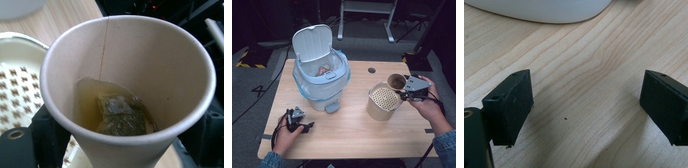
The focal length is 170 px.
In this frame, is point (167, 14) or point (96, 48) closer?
point (96, 48)

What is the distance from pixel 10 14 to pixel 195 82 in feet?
1.10

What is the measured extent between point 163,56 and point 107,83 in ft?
0.15

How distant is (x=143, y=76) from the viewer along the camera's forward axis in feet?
0.36

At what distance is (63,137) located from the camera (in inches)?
3.13

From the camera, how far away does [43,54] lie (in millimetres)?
186

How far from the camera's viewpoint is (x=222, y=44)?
1.31 metres

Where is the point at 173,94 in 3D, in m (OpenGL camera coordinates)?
(0.032, -0.005, -0.091)

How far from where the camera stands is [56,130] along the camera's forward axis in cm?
7.2

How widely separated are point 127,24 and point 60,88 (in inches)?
1.86

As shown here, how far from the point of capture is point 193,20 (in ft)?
5.96

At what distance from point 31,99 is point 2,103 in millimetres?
27

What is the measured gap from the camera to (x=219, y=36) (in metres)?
1.34

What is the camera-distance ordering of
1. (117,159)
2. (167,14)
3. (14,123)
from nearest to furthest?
(117,159)
(14,123)
(167,14)

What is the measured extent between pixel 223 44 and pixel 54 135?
1550mm

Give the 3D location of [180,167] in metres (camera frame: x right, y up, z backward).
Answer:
(0.182, -0.223, -0.461)

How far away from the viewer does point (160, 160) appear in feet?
1.38

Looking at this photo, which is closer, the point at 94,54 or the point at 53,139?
the point at 53,139

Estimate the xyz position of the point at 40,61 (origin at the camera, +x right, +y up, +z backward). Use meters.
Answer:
(-0.079, 0.025, -0.189)

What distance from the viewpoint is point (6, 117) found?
15.2 centimetres

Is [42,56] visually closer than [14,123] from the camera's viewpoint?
No

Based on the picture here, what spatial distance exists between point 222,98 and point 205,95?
7.059 ft

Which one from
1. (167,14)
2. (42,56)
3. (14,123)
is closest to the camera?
(14,123)
